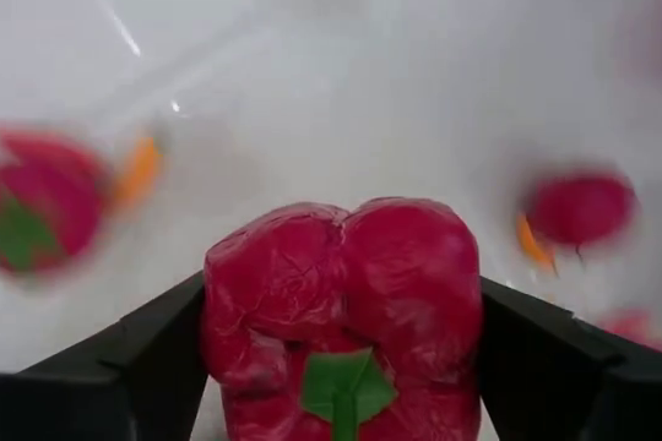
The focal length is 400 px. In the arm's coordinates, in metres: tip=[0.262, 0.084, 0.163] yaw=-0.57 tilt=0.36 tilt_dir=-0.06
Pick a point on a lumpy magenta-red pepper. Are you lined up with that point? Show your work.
Lumpy magenta-red pepper: pixel (342, 305)
Spot straight below the gripper: (330, 294)
Offset right in the image ≈ -0.011 m, ignoring height (the point only appears right of the landing spot because of the viewpoint)
Offset up in the image ≈ 0.010 m, ignoring height (the point only appears below the landing spot because of the viewpoint)
Image right, in the arm's axes = (cos(yaw), sin(yaw)) = (cos(-0.57), sin(-0.57)) = (0.842, -0.540)
Image up, in the arm's axes = (-sin(yaw), cos(yaw)) = (0.540, 0.842)
Move = offset right × image right + offset up × image up = -0.011 × (0.842, -0.540) + 0.010 × (0.540, 0.842) = (-0.004, 0.014) m
Target = tip + move = (0.262, 0.084) + (-0.004, 0.014) = (0.258, 0.098) m
Distance to move = √((-0.004)² + 0.014²) = 0.015 m
Lined up (within 0.02 m)? 0.015 < 0.02, so yes
